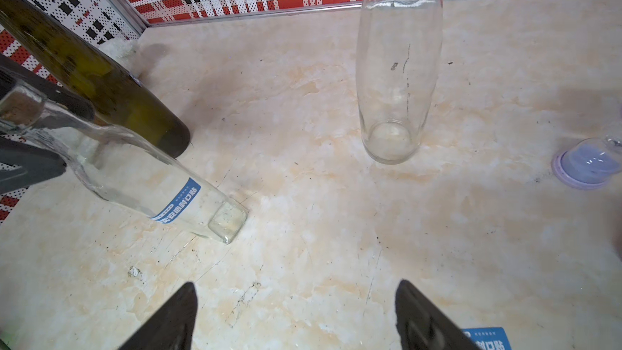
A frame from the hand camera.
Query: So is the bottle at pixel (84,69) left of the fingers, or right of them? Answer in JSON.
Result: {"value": "left"}
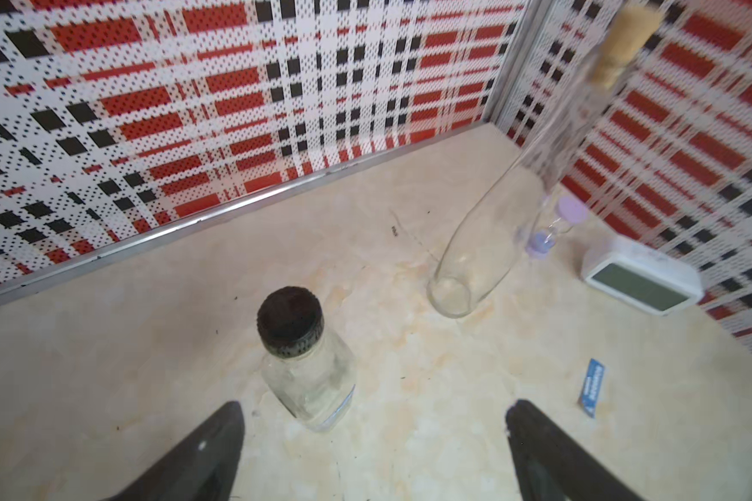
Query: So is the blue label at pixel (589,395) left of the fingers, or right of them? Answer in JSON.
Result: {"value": "right"}
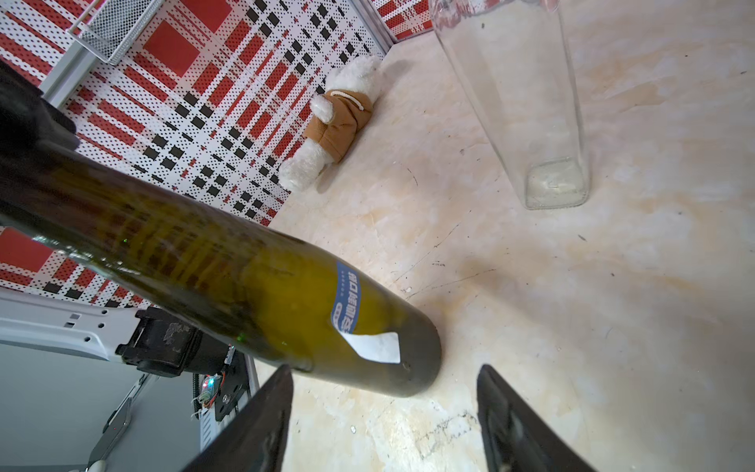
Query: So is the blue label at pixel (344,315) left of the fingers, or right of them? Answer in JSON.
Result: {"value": "left"}
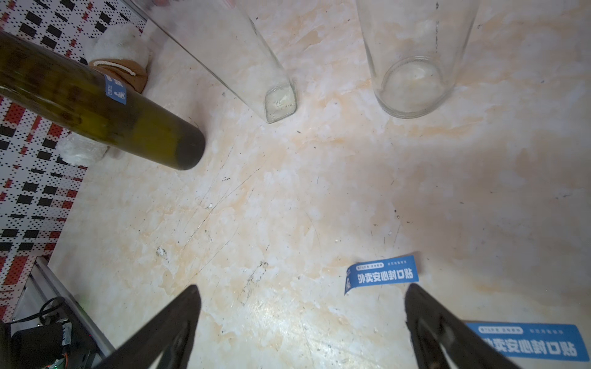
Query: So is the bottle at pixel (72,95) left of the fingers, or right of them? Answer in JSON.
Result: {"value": "left"}
